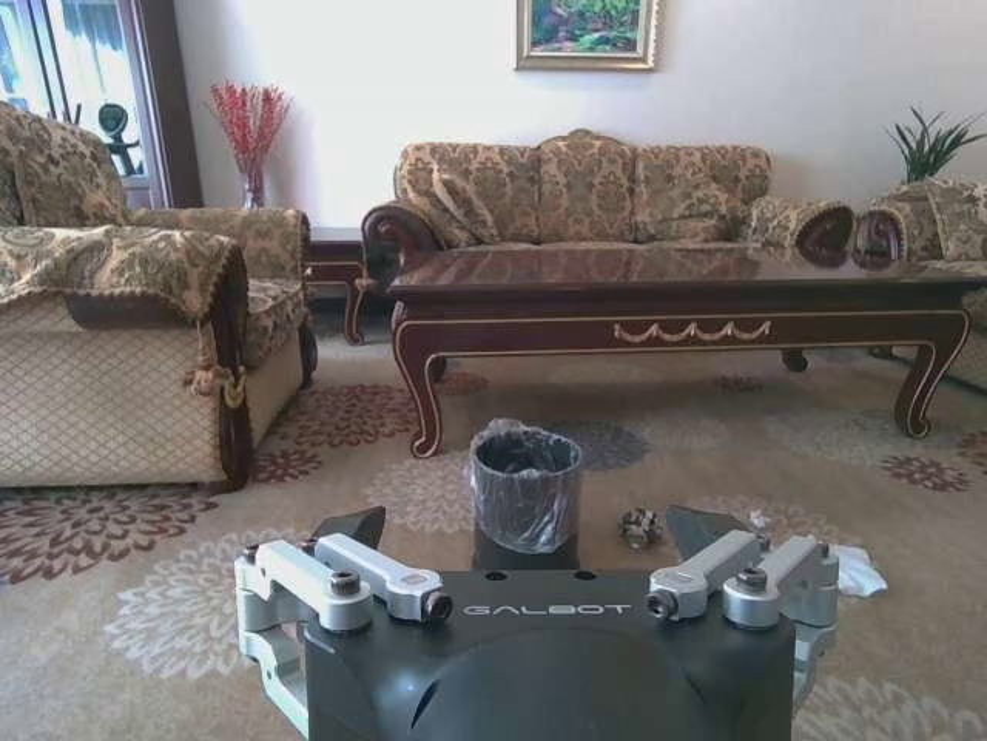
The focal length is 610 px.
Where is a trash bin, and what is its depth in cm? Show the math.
Location: (543, 525)
Endpoints: (474, 494), (579, 494)
Apparent size = 579 - 474 = 105 px
Actual size ≈ 19.9 cm
Depth = focal length × actual size / apparent size = 610 × 19.9 / 105 = 115.6 cm
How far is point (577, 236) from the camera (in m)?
3.307
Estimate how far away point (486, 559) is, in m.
1.200
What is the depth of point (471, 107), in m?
3.404
